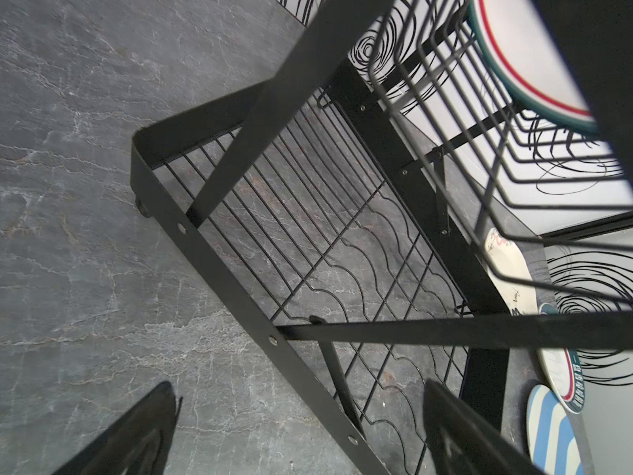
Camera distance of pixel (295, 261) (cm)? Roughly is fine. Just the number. 28
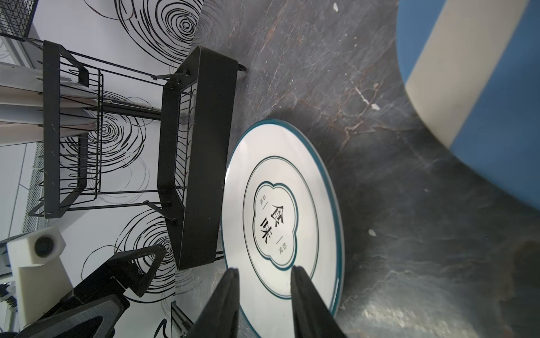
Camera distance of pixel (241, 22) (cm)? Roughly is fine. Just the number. 29
